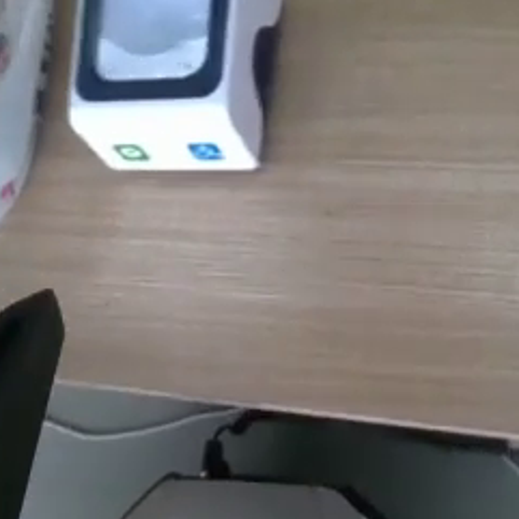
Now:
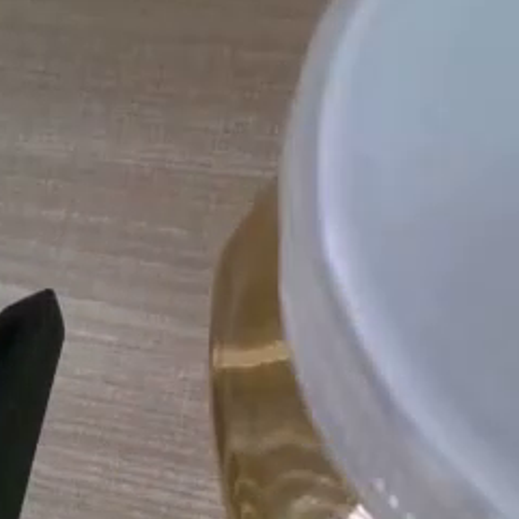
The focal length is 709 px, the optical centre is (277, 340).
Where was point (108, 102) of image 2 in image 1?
out of view
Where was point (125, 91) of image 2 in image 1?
out of view
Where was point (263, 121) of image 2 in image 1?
out of view
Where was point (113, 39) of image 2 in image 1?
out of view
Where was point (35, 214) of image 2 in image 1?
out of view
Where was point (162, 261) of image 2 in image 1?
out of view
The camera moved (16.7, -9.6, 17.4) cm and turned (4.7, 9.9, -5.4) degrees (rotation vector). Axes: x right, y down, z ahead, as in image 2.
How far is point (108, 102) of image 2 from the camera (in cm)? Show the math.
Match in image 1: out of view, so can't triangulate
Depth ≈ 24.2 cm
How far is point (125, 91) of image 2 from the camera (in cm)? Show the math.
Match in image 1: out of view, so can't triangulate
Depth ≈ 24.4 cm
